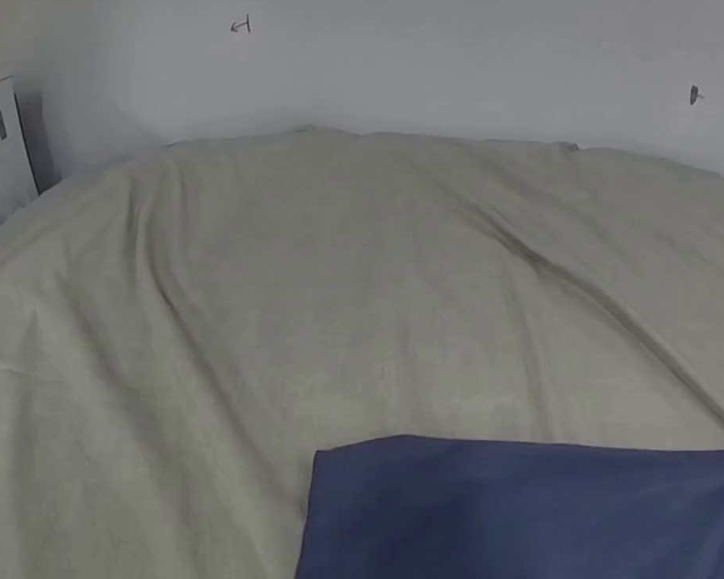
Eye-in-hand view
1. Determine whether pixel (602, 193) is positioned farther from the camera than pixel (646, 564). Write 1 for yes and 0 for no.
1
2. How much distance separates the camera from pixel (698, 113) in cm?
79
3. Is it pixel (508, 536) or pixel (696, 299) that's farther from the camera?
pixel (696, 299)
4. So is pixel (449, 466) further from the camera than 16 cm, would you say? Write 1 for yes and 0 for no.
1
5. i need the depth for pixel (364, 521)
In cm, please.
18
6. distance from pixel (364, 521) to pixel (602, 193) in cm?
57
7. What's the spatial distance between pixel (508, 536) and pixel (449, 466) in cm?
5
